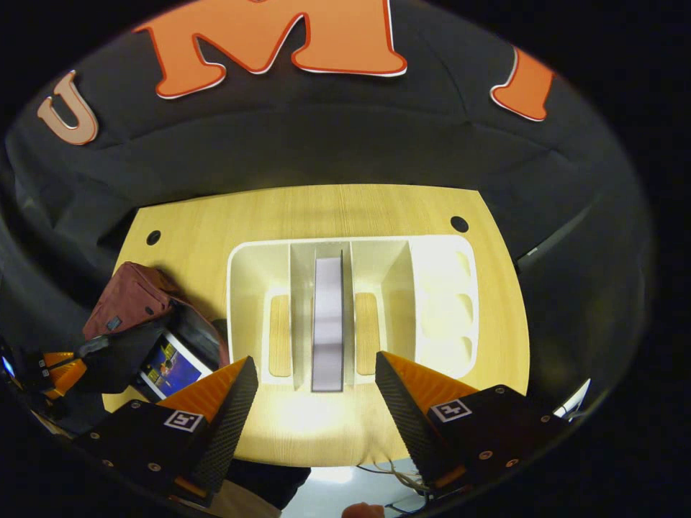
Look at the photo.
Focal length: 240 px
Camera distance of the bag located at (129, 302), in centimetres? 31.4 centimetres
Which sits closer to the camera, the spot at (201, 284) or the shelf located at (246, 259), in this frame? the shelf located at (246, 259)
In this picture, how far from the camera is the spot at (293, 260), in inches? 12.1 inches
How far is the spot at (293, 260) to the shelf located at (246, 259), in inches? 2.8 inches
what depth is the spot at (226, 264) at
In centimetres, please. 47.1 centimetres
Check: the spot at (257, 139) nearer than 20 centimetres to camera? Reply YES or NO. NO
